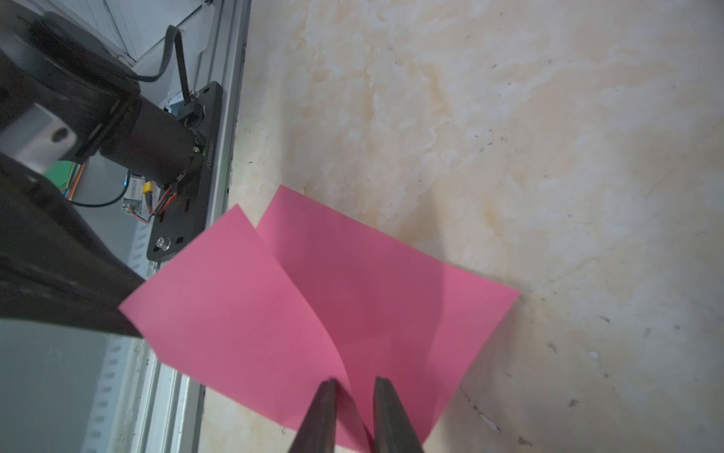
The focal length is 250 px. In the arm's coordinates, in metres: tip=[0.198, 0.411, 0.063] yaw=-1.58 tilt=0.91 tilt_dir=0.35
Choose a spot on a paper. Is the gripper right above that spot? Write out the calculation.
Paper: at (405, 319)
Going straight down, the gripper lands at: (391, 373)
Gap right in the picture ~ 0.010 m
Gap up in the picture ~ 0.024 m
Picture right, in the arm's axes = (cos(yaw), sin(yaw)) = (cos(-1.58), sin(-1.58)) = (-0.009, -1.000)
Picture up, in the arm's axes = (-sin(yaw), cos(yaw)) = (1.000, -0.009)
Move = gap right * picture right + gap up * picture up = 0.010 * (-0.009, -1.000) + 0.024 * (1.000, -0.009) = (0.024, -0.010) m
New position = tip + move = (0.198, 0.411) + (0.024, -0.010) = (0.222, 0.401) m
Length of the move = sqrt(0.024**2 + (-0.010)**2) = 0.026 m
Lined up (within 0.02 m)? 0.026 >= 0.02, so no
